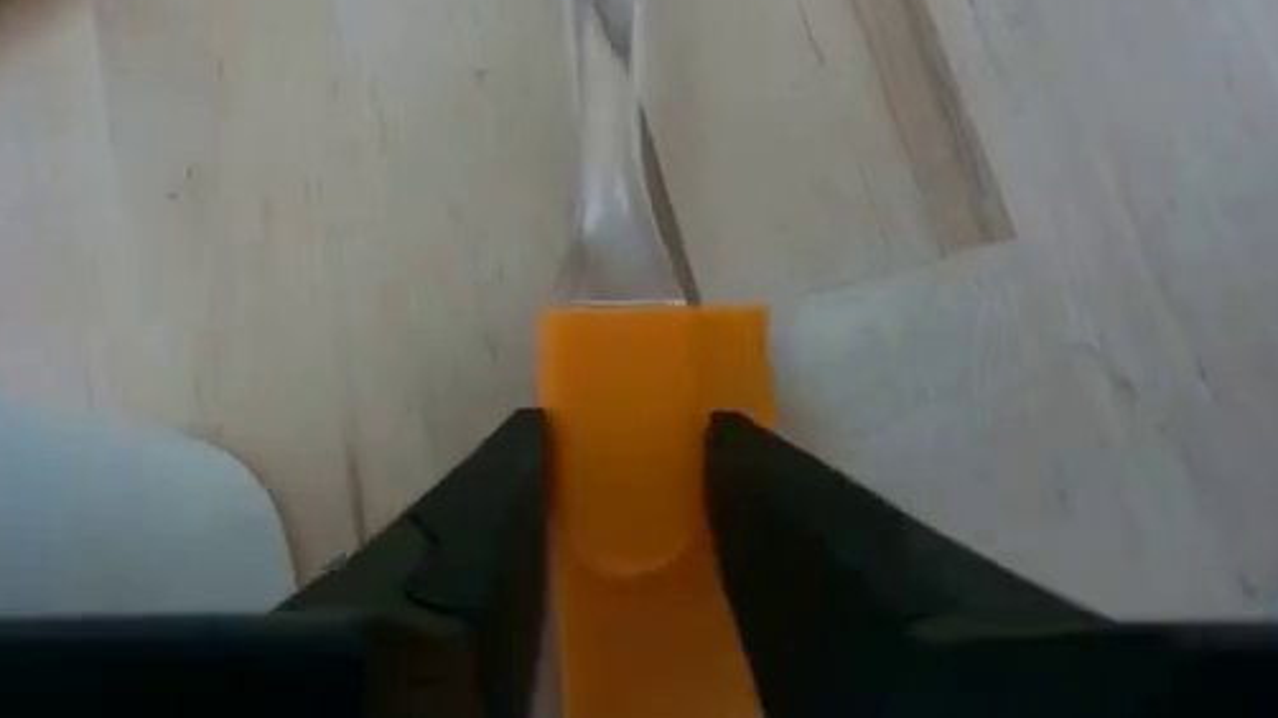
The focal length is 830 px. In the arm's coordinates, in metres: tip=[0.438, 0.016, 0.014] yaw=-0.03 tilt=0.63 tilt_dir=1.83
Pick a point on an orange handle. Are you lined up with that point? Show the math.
Orange handle: pixel (653, 449)
Going straight down, the gripper lands at: (633, 446)
Error right in the picture ≈ 0.004 m
Error up in the picture ≈ -0.002 m
Picture right, in the arm's axes = (cos(yaw), sin(yaw)) = (cos(-0.03), sin(-0.03)) = (1.000, -0.030)
Picture up, in the arm's axes = (-sin(yaw), cos(yaw)) = (0.030, 1.000)
Move = error right * picture right + error up * picture up = 0.004 * (1.000, -0.030) + (-0.002) * (0.030, 1.000) = (0.004, -0.002) m
Goal = tip + move = (0.438, 0.016) + (0.004, -0.002) = (0.442, 0.014) m
Length of the move = sqrt(0.004^2 + (-0.002)^2) = 0.004 m
Lined up (within 0.02 m)? 0.004 < 0.02, so yes
